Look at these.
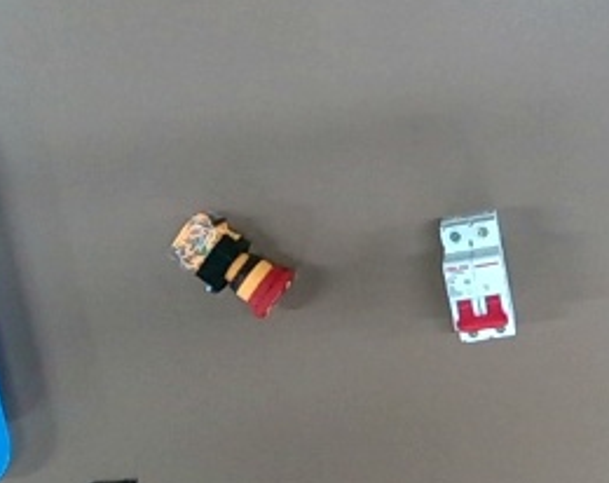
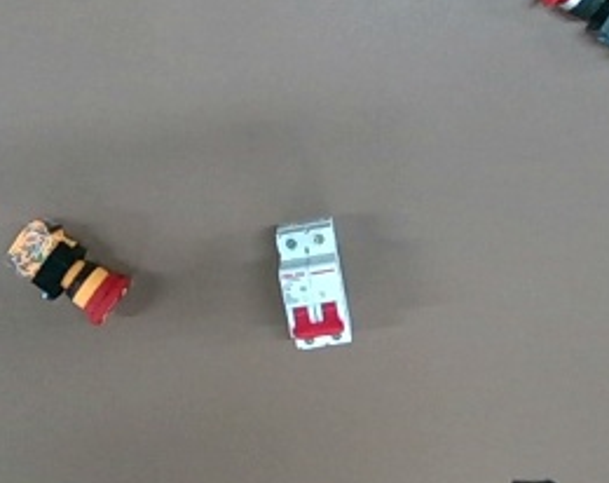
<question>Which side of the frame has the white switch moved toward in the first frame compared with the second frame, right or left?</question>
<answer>Right</answer>
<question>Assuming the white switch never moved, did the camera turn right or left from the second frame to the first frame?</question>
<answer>Left</answer>
